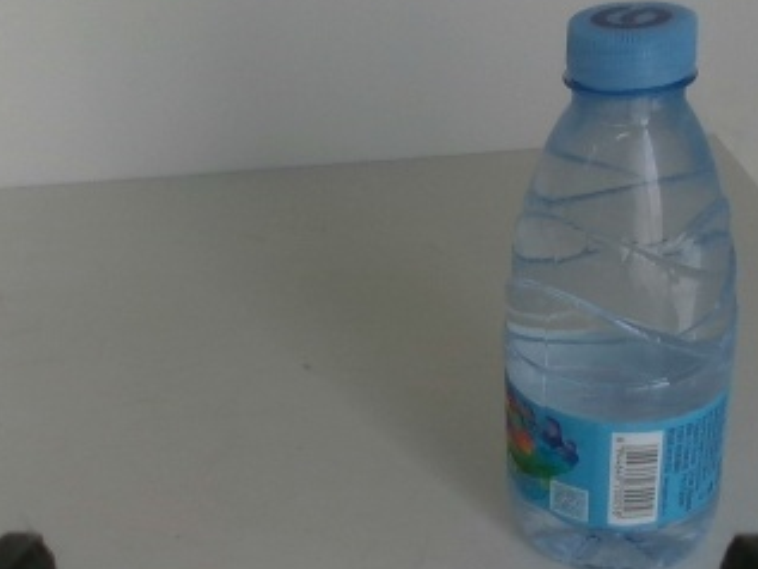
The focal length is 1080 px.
Query: Which object, the blue cap near (632, 39) or the bottle, has the smaller real-world dimensions?
(A) the bottle
(B) the blue cap
Result: (B) the blue cap
Query: The direction from the blue cap near (632, 39) to the bottle in the image: down or up?
(A) down
(B) up
Result: (A) down
Query: Assuming the camera doesn't move, which way should the blue cap near (632, 39) be pushed sideways so it sits in the horizontal centre of the image?
(A) left
(B) right
Result: (A) left
Query: which direction does the bottle have to move sideways to be centered in the pic?
(A) left
(B) right
Result: (A) left
